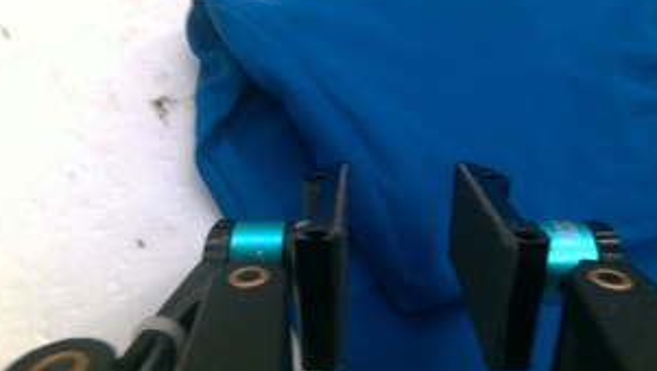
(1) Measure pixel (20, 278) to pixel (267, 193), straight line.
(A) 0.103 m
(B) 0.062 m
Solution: B
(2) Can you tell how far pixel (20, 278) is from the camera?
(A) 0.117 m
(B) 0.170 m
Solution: A
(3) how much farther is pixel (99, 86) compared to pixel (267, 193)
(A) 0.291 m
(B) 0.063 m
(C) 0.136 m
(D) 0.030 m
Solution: D
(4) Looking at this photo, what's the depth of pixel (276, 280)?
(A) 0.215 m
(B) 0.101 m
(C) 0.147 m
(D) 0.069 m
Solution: D
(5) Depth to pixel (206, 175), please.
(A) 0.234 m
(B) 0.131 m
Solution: B
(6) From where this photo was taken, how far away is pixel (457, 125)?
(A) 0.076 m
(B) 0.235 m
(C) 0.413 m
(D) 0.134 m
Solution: D
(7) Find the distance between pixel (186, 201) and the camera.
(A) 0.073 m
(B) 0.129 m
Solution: B
